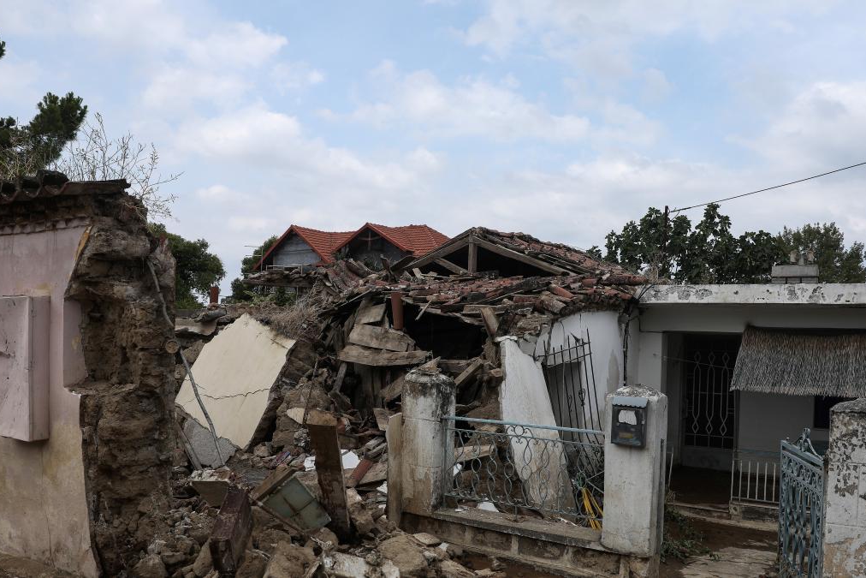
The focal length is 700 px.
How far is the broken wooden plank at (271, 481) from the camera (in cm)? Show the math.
Endpoints: (253, 500), (293, 467)
Physical span ≈ 42.7 cm
Span in pixels = √((293 − 253)² + (500 − 467)²) = 52 px
Distance from the camera = focal length × physical span / span in pixels = 700 × 42.7 / 52 = 574.8 cm
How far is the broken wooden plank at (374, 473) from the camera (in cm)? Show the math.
Endpoints: (358, 484), (386, 478)
Physical span ≈ 32.2 cm
Span in pixels = √((386 − 358)² + (484 − 478)²) = 29 px
Distance from the camera = focal length × physical span / span in pixels = 700 × 32.2 / 29 = 777.2 cm
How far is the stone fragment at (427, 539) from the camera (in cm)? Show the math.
Endpoints: (411, 535), (442, 542)
Physical span ≈ 28.9 cm
Span in pixels = √((442 − 411)² + (542 − 535)²) = 32 px
Distance from the camera = focal length × physical span / span in pixels = 700 × 28.9 / 32 = 632.2 cm
